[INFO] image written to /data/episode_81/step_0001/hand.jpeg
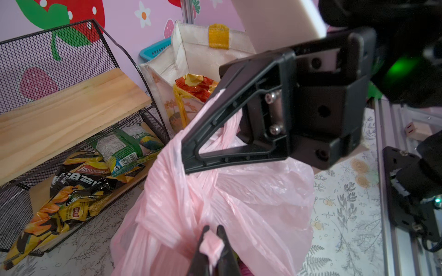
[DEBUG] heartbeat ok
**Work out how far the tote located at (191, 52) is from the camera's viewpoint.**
31.9 centimeters

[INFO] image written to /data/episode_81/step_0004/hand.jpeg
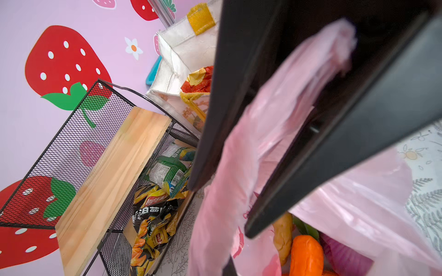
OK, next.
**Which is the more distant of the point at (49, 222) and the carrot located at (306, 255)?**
the point at (49, 222)

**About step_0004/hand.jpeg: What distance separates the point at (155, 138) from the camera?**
27.5 centimeters

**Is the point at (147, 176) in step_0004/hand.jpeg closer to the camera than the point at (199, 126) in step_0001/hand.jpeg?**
no

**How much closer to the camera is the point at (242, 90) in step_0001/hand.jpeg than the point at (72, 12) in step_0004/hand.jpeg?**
30.2 centimeters

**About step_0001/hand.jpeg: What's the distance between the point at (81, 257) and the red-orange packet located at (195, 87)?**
36.9 centimeters

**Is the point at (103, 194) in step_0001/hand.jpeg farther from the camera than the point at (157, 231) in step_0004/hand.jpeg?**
no

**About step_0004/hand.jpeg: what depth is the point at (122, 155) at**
30.2 centimeters

